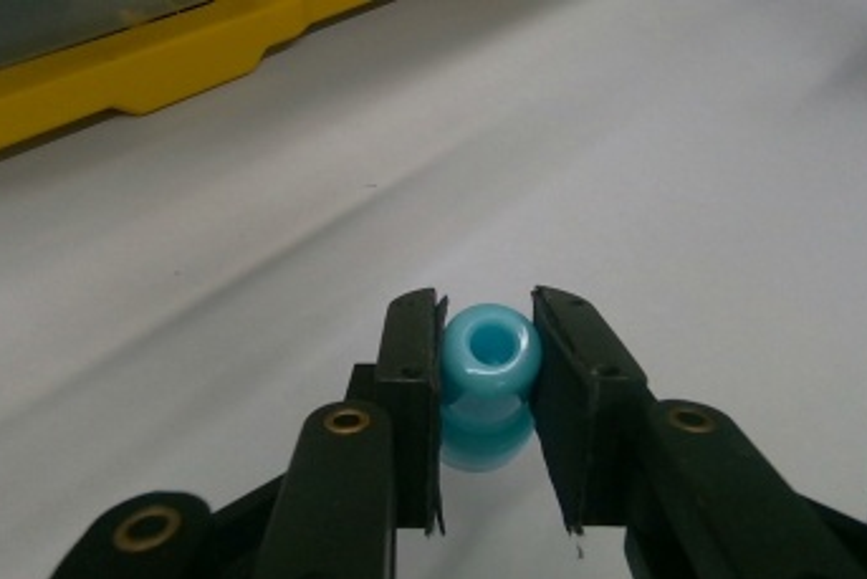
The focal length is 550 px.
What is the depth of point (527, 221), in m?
0.192
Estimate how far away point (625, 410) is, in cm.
7.3
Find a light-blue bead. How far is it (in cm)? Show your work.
Location: (491, 350)
Endpoints: (491, 304), (491, 469)
Apparent span = 469 - 304 = 165 px
Actual span ≈ 2.9 cm
Depth = focal length × actual span / apparent span = 550 × 2.9 / 165 = 9.7 cm
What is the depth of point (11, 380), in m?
0.143
